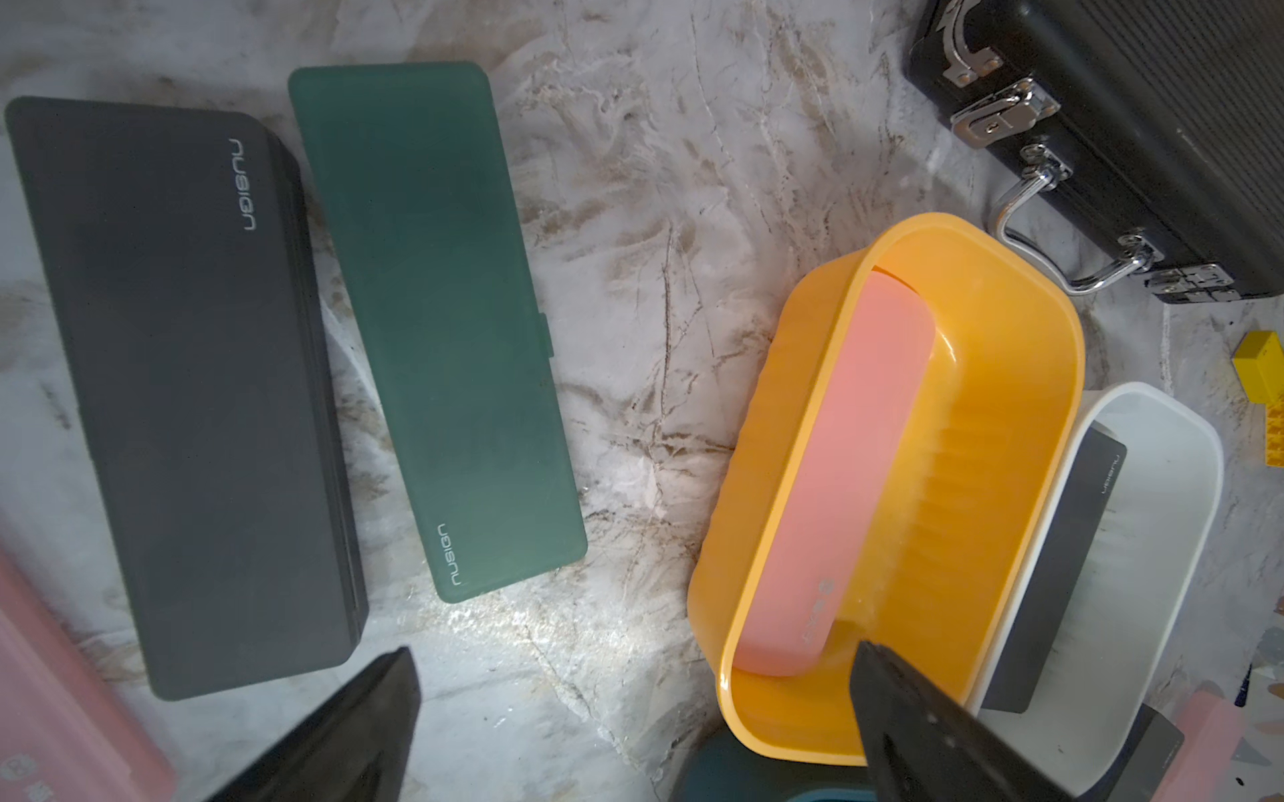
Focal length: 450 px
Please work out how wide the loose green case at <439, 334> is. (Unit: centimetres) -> 6.7 cm
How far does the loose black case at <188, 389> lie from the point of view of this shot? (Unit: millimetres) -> 156 mm
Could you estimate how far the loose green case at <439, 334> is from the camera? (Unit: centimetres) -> 17.9 cm
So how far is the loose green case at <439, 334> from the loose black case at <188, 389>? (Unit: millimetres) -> 83 mm
